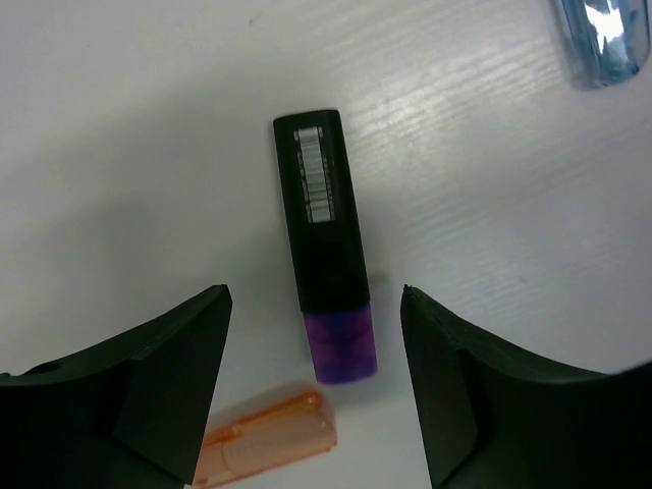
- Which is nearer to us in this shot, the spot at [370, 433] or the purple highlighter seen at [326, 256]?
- The purple highlighter seen at [326, 256]
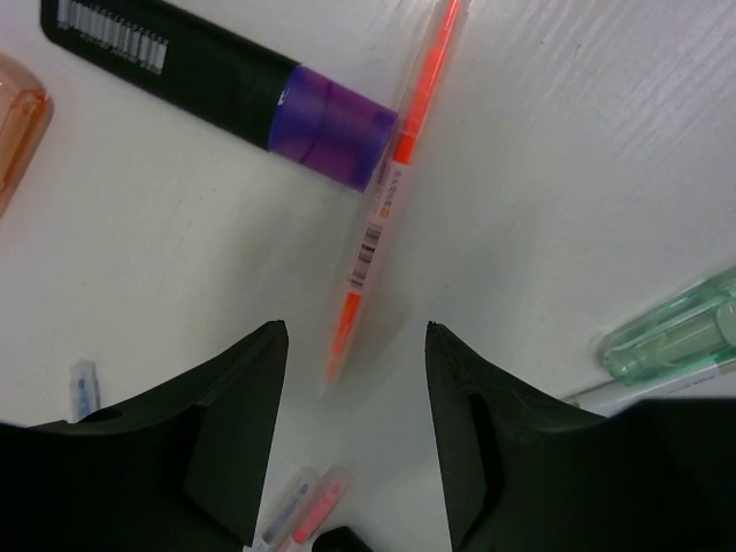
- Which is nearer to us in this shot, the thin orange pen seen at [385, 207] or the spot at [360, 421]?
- The thin orange pen seen at [385, 207]
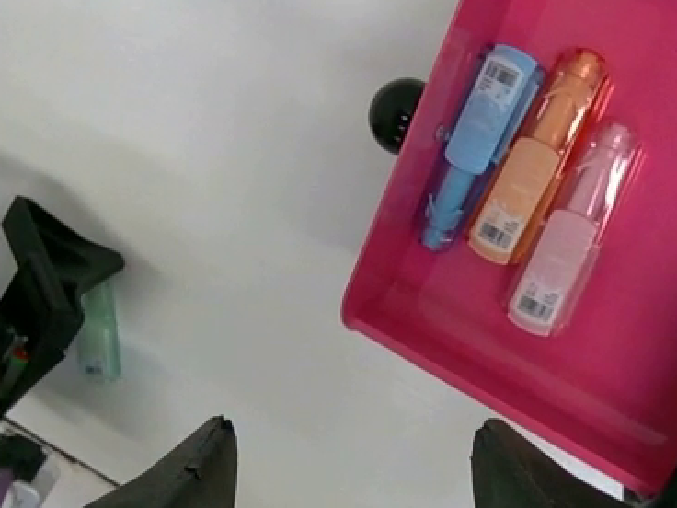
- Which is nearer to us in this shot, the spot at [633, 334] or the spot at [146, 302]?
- The spot at [633, 334]
